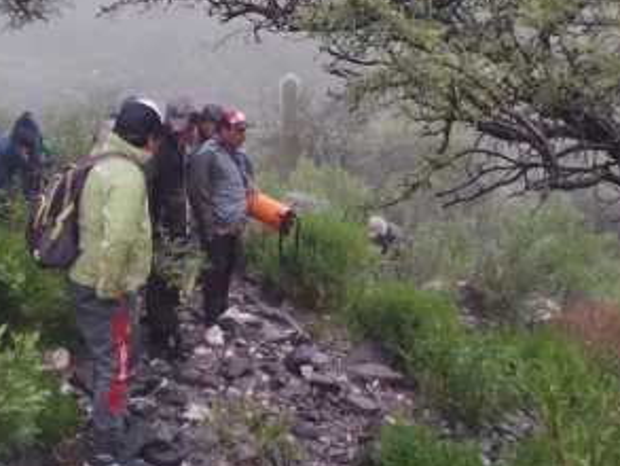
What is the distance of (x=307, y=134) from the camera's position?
68.3 feet

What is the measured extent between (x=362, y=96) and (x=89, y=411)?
233 cm

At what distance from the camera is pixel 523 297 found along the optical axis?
34.7 feet

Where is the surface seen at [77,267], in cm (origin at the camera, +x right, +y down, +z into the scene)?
(-118, 17, 474)

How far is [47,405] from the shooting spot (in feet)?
15.6

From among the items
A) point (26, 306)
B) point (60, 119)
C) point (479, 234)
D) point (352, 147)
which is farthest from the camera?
point (352, 147)

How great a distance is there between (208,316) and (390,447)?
2.35 m

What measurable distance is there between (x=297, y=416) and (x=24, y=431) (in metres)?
2.87

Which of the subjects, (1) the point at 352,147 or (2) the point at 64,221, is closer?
(2) the point at 64,221

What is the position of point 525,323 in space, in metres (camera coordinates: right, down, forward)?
(2.37, 0.96, 10.35)

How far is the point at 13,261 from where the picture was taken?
5.50m

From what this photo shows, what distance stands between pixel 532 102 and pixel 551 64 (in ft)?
0.75

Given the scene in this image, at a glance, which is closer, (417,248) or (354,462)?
(354,462)

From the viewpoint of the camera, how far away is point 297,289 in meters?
7.78

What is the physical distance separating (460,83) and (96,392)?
2.46 m

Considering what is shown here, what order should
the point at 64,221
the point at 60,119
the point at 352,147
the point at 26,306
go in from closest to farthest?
the point at 64,221
the point at 26,306
the point at 60,119
the point at 352,147

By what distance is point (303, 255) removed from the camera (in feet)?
25.5

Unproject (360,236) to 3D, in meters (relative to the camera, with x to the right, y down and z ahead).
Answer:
(0.45, 0.01, 8.17)

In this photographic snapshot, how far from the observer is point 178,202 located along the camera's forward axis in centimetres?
570

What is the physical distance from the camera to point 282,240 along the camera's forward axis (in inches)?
301

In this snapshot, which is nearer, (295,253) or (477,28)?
(477,28)

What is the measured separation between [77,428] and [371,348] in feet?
8.63

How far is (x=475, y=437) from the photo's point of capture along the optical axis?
19.5 ft
